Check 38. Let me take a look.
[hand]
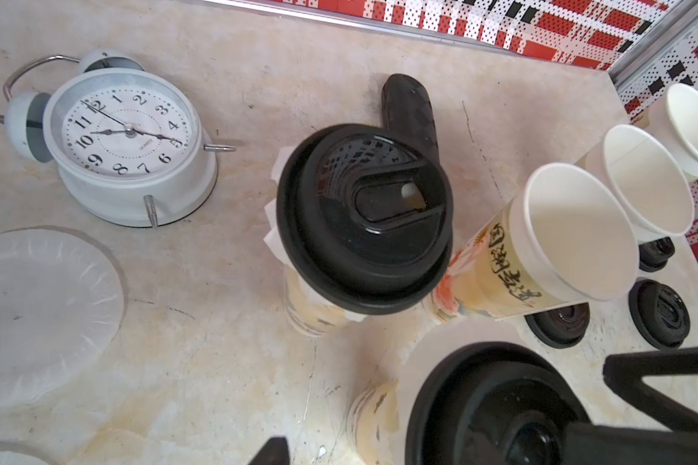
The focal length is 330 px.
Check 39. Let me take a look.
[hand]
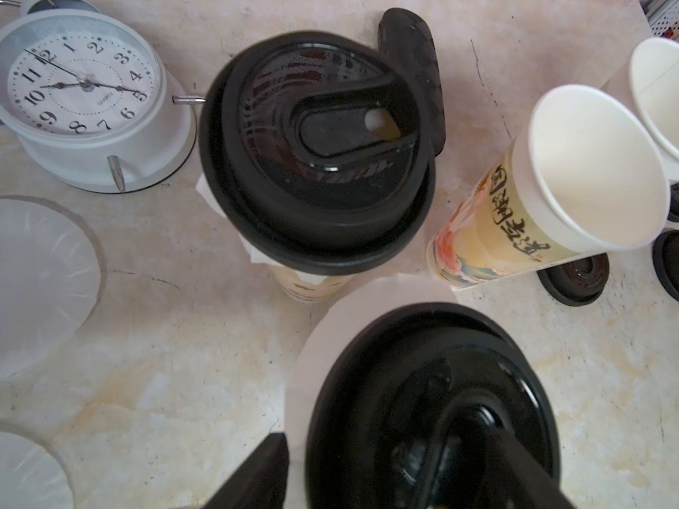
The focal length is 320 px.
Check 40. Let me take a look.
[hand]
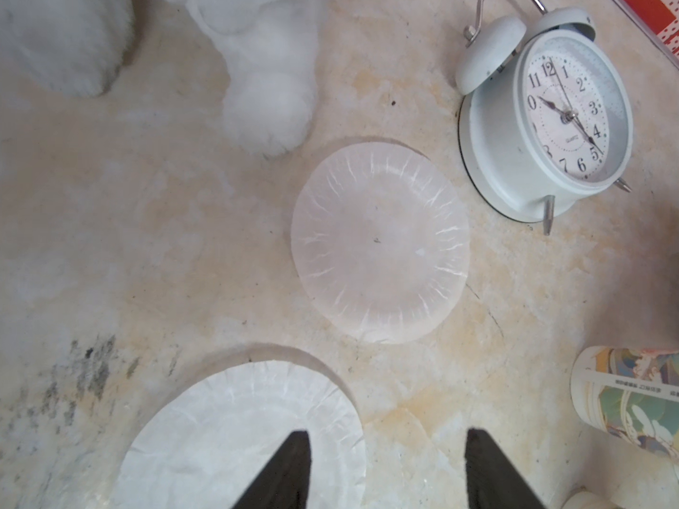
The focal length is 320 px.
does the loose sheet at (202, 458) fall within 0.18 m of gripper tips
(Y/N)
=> Y
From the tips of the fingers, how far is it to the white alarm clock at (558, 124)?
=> 0.216 m
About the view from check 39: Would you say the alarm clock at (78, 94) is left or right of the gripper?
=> Left
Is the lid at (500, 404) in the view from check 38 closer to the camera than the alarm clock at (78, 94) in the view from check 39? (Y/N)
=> Y
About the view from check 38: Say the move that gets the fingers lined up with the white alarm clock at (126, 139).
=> 0.195 m to the left, 0.050 m up
